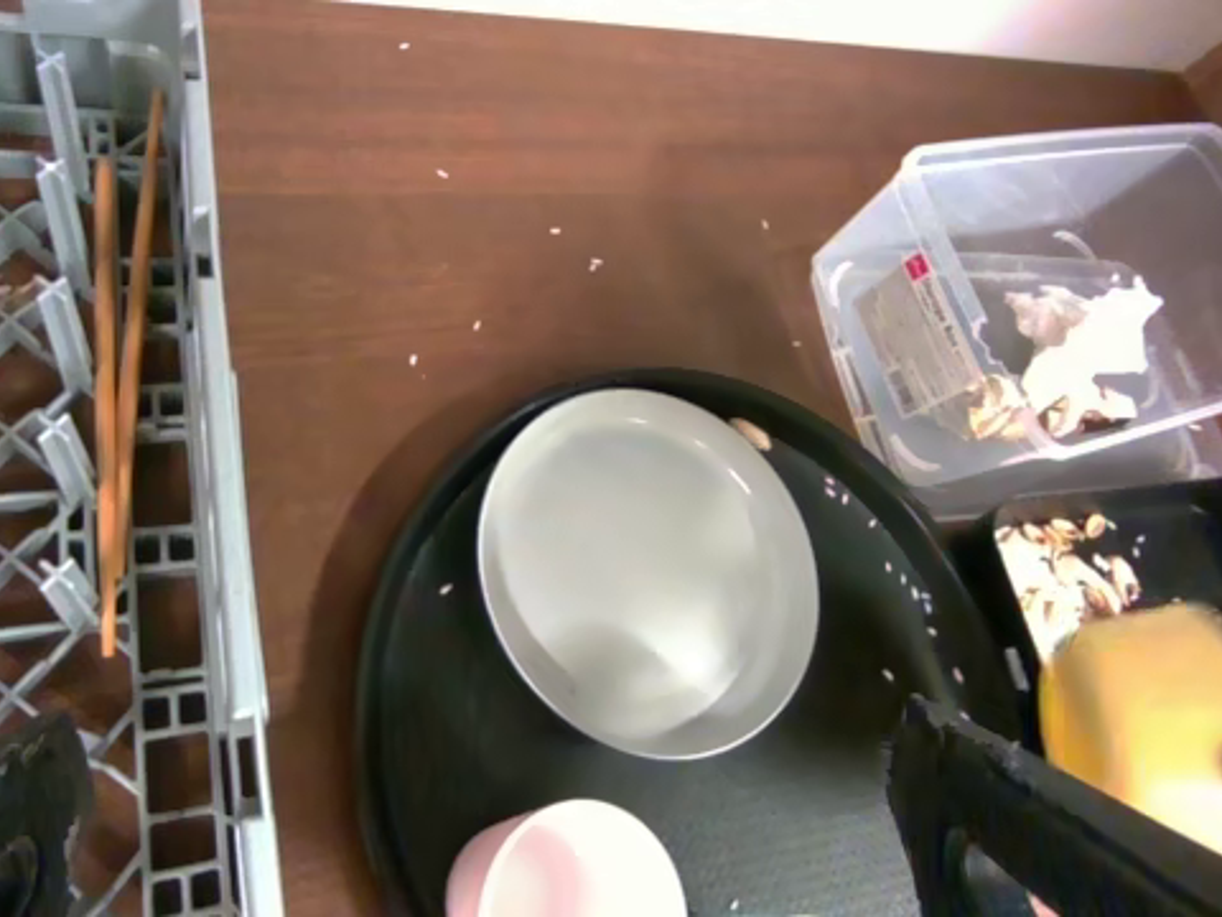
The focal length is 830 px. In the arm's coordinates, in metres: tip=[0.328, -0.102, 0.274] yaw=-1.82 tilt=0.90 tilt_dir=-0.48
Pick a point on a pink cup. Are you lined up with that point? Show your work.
Pink cup: at (568, 874)
Where the gripper would land, going straight down: (295, 801)
Gap right in the image ≈ 0.086 m
Gap up in the image ≈ -0.023 m
Image right, in the arm's axes = (cos(yaw), sin(yaw)) = (cos(-1.82), sin(-1.82)) = (-0.247, -0.969)
Image up, in the arm's axes = (-sin(yaw), cos(yaw)) = (0.969, -0.247)
Move = gap right × image right + gap up × image up = 0.086 × (-0.247, -0.969) + (-0.023) × (0.969, -0.247) = (-0.044, -0.078) m
Goal = tip + move = (0.328, -0.102) + (-0.044, -0.078) = (0.284, -0.180) m
Distance to move = √((-0.044)² + (-0.078)²) = 0.090 m
Lined up (within 0.02 m)? 0.090 ≥ 0.02, so no
